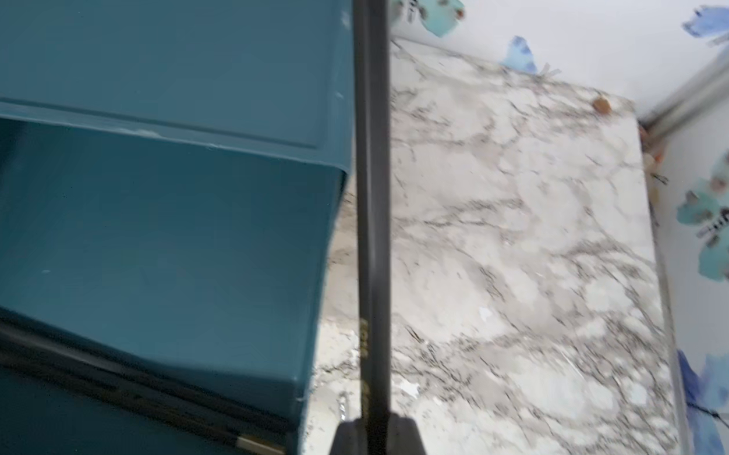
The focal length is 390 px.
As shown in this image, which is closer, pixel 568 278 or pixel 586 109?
pixel 568 278

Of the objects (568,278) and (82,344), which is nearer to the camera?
(82,344)

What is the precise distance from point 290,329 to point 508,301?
0.279 m

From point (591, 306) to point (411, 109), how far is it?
0.291m

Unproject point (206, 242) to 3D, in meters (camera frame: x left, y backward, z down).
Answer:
(0.089, -0.221, 0.008)

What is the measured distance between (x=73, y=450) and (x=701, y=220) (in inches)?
25.25

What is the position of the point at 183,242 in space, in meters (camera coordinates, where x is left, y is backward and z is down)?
(0.101, -0.219, 0.008)

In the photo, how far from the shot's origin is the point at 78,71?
0.551 feet

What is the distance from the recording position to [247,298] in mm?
216

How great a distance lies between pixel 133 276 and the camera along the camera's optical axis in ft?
0.688

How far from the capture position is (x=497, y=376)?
1.269 ft

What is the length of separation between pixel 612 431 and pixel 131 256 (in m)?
0.447

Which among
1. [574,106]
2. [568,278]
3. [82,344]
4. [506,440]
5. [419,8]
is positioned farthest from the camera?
[574,106]

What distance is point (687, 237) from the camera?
50.0cm

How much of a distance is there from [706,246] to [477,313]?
1.027 feet

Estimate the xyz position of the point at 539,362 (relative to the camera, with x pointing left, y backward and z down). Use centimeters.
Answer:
(-17.8, -39.9, 12.8)

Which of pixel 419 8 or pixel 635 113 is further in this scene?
pixel 635 113

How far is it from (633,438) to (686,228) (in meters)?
0.269

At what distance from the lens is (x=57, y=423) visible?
18.6 centimetres

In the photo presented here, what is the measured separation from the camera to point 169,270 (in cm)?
21.4

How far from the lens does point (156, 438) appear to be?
0.191 metres

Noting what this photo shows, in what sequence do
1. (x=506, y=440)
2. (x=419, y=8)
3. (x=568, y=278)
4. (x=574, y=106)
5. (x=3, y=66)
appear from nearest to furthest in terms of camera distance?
(x=3, y=66)
(x=506, y=440)
(x=568, y=278)
(x=419, y=8)
(x=574, y=106)

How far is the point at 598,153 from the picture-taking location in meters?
0.504
